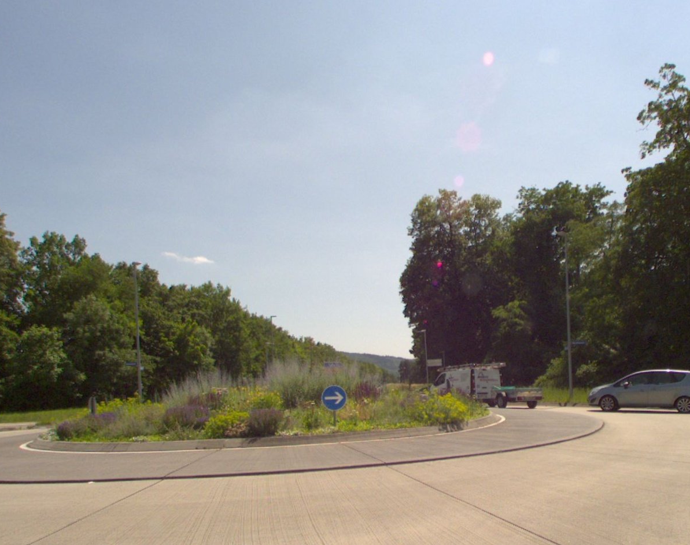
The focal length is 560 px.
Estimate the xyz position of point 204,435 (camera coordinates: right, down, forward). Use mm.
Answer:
(-2992, 3488, 12142)

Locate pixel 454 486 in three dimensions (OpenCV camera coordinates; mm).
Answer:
(1443, 2757, 6908)

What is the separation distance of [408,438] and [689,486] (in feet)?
21.1

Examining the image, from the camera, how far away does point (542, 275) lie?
2283 inches

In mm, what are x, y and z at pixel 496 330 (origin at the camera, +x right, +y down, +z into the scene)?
(14613, 5436, 52068)

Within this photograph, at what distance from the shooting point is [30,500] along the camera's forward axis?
747 cm

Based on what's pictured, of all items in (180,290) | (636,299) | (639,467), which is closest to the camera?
(639,467)

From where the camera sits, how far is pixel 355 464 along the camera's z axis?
8.73 metres

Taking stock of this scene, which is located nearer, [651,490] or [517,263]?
[651,490]

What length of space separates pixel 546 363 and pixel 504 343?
420cm

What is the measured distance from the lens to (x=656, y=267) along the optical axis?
34.2m

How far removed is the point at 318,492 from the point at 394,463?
2.21 m

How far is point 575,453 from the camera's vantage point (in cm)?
905

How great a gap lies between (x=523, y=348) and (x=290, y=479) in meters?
45.2

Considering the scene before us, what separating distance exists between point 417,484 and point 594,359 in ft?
114

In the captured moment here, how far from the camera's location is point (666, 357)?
33334 mm

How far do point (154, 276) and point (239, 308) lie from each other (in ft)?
39.8

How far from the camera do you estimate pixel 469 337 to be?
5842 centimetres

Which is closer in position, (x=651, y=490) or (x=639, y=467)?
(x=651, y=490)

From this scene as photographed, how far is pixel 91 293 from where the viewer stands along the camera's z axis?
179 feet

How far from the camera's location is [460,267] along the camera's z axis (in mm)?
57755

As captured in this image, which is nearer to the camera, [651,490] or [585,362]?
[651,490]

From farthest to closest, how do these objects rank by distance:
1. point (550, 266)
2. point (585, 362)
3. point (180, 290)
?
point (180, 290), point (550, 266), point (585, 362)
